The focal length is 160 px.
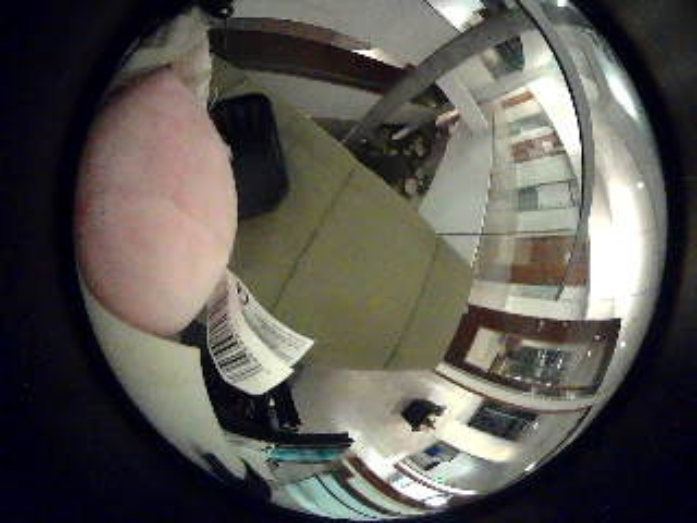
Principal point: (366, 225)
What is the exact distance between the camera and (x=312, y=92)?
11.301ft

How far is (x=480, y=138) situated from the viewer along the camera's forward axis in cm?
358.2

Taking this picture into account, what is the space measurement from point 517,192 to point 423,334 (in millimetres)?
2970

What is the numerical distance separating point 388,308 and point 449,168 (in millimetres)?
4182

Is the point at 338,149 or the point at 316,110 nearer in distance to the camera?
the point at 338,149

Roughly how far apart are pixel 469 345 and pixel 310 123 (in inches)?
93.88

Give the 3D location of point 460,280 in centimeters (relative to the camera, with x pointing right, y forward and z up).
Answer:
(58.1, 92.6, -36.0)

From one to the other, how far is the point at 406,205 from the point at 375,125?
5.52m

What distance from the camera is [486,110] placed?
164.25 inches

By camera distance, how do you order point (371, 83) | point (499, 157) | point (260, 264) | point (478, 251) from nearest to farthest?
point (260, 264) → point (478, 251) → point (499, 157) → point (371, 83)

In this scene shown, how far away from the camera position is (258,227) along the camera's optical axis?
15.50 inches

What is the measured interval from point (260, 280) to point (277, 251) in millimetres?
96

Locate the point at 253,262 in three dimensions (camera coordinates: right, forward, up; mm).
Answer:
(-318, 382, -107)

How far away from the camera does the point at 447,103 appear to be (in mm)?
5045

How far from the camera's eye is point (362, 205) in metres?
0.58

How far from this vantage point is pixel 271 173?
407 millimetres

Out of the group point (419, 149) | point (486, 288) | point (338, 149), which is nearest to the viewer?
point (338, 149)

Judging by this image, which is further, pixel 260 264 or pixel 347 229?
pixel 347 229

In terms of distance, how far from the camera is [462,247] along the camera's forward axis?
2.27 m

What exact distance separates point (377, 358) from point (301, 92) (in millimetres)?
5159

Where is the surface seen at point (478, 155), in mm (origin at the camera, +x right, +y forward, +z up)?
(2590, 3268, 1614)

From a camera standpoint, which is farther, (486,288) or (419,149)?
(419,149)

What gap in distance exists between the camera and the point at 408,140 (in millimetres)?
5760
